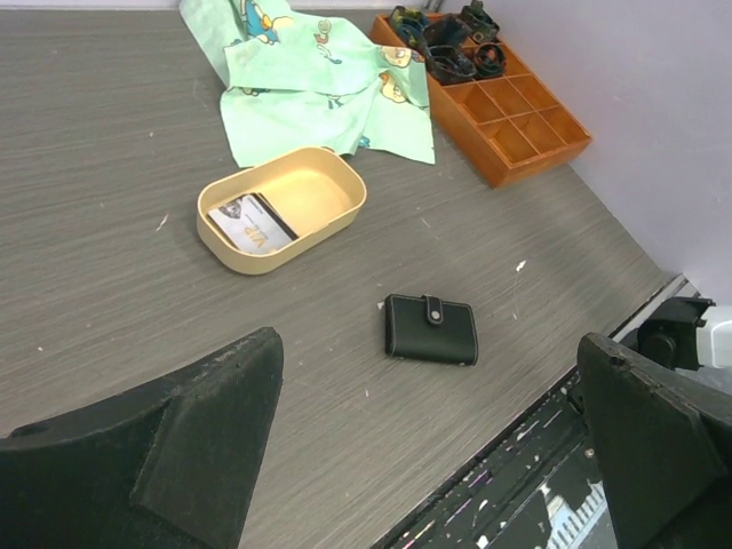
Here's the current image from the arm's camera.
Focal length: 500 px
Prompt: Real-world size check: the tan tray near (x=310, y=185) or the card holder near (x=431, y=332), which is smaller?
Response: card holder

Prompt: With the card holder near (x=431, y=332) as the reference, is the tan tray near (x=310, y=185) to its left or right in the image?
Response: left

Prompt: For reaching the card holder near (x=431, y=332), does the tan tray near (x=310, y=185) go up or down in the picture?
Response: down

